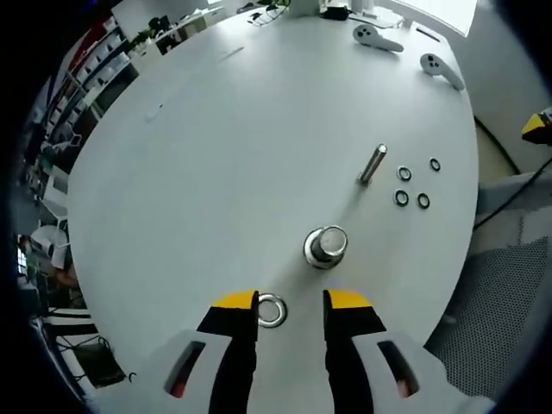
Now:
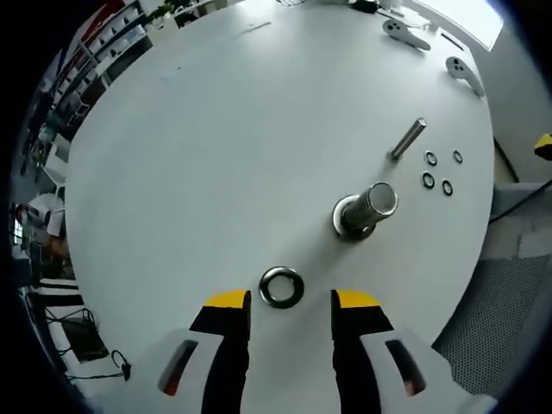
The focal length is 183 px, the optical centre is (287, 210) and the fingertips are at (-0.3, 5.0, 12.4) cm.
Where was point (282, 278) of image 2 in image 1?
[268, 303]
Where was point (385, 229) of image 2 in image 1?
[359, 250]
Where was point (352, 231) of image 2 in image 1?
[322, 261]
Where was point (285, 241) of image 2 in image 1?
[267, 271]
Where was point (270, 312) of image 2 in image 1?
[261, 330]
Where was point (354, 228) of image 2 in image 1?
[323, 259]
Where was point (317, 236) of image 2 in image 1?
[295, 265]
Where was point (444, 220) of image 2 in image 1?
[422, 233]
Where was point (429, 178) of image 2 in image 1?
[403, 195]
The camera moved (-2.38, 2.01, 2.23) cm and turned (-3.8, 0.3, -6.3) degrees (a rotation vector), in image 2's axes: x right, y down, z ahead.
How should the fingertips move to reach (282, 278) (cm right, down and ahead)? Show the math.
In image 1: (268, 303)
Lens distortion: too large to triangulate
Depth ≈ 14.3 cm
Right of the camera ≈ -0.5 cm
Down from the camera ≈ 5.5 cm
From the fingertips = (right, down, depth) - fingertips = (-0.5, 5.5, 14.3) - (-0.3, 5.0, 12.4) = (-0.2, 0.5, 1.9) cm
Would the fingertips close on that exact spot? no
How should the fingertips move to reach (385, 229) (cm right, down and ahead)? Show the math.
In image 1: (359, 250)
Lens distortion: too large to triangulate
Depth ≈ 14.5 cm
Right of the camera ≈ 8.6 cm
Down from the camera ≈ 1.7 cm
From the fingertips = (right, down, depth) - fingertips = (8.6, 1.7, 14.5) - (-0.3, 5.0, 12.4) = (8.9, -3.3, 2.1) cm
Would the fingertips close on that exact spot? no
